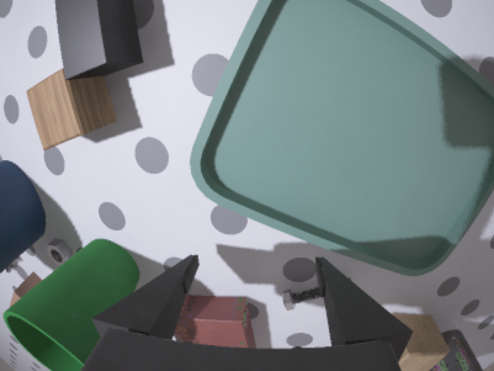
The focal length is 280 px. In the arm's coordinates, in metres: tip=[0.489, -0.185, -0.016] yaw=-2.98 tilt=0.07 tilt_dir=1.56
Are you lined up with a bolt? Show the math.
Bolt: pixel (299, 297)
Where the gripper would land: (258, 243)
Gap right in the image ≈ 0.026 m
Gap up in the image ≈ -0.038 m
Image right, in the arm's axes = (cos(yaw), sin(yaw)) = (cos(-2.98), sin(-2.98)) = (-0.987, -0.161)
Image up, in the arm's axes = (-sin(yaw), cos(yaw)) = (0.161, -0.987)
Move = gap right · image right + gap up · image up = 0.026 · (-0.987, -0.161) + (-0.038) · (0.161, -0.987) = (-0.032, 0.033) m
New position = tip + move = (0.489, -0.185) + (-0.032, 0.033) = (0.457, -0.152) m
Distance to move = √((-0.032)² + 0.033²) = 0.046 m
Lined up (within 0.02 m)? 0.046 ≥ 0.02, so no
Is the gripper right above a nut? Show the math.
Nut: pixel (62, 248)
Where the gripper would land: (258, 243)
Gap right in the image ≈ -0.152 m
Gap up in the image ≈ -0.019 m
Image right, in the arm's axes = (cos(yaw), sin(yaw)) = (cos(-2.98), sin(-2.98)) = (-0.987, -0.161)
Image up, in the arm's axes = (-sin(yaw), cos(yaw)) = (0.161, -0.987)
Move = gap right · image right + gap up · image up = -0.152 · (-0.987, -0.161) + (-0.019) · (0.161, -0.987) = (0.147, 0.043) m
New position = tip + move = (0.489, -0.185) + (0.147, 0.043) = (0.636, -0.142) m
Distance to move = √(0.147² + 0.043²) = 0.153 m
Lined up (within 0.02 m)? 0.153 ≥ 0.02, so no
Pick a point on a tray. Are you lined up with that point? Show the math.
Tray: pixel (352, 127)
Where the gripper would land: (258, 243)
Gap right in the image ≈ 0.048 m
Gap up in the image ≈ 0.072 m
Image right, in the arm's axes = (cos(yaw), sin(yaw)) = (cos(-2.98), sin(-2.98)) = (-0.987, -0.161)
Image up, in the arm's axes = (-sin(yaw), cos(yaw)) = (0.161, -0.987)
Move = gap right · image right + gap up · image up = 0.048 · (-0.987, -0.161) + 0.072 · (0.161, -0.987) = (-0.036, -0.079) m
New position = tip + move = (0.489, -0.185) + (-0.036, -0.079) = (0.453, -0.264) m
Distance to move = √((-0.036)² + (-0.079)²) = 0.087 m
Lined up (within 0.02 m)? 0.087 ≥ 0.02, so no
